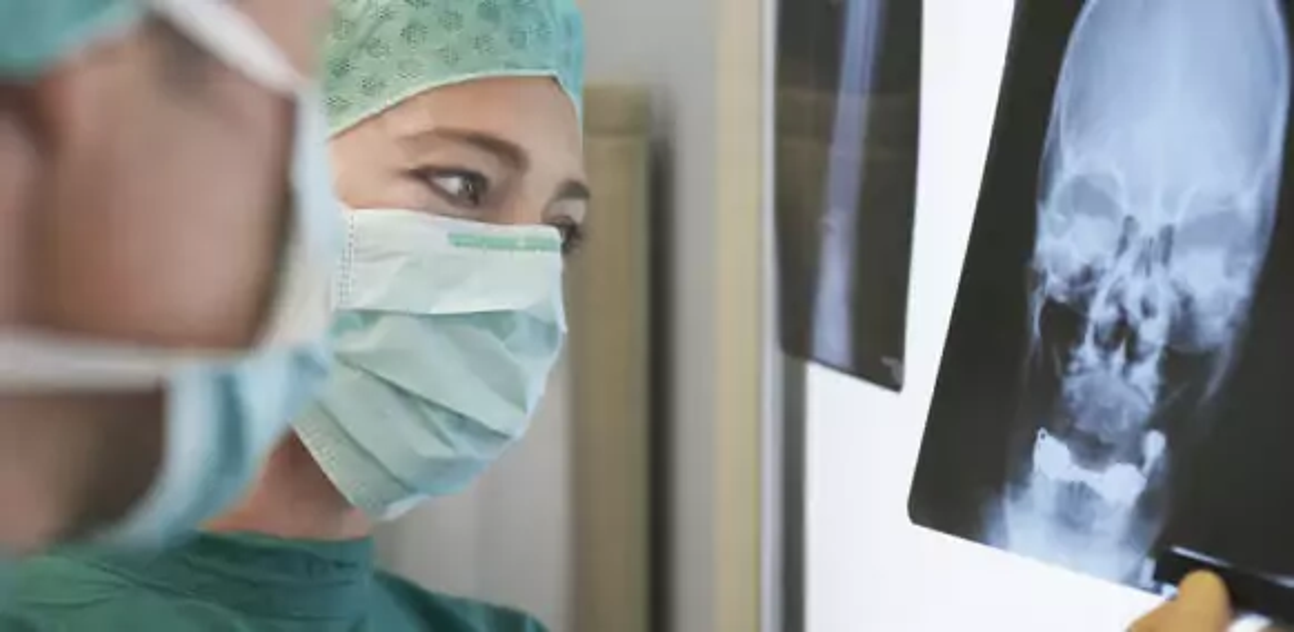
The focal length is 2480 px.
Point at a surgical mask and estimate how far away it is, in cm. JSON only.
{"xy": [434, 354], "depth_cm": 98.6}
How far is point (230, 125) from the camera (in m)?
0.669
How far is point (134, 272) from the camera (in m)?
0.659
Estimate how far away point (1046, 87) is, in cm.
88.9
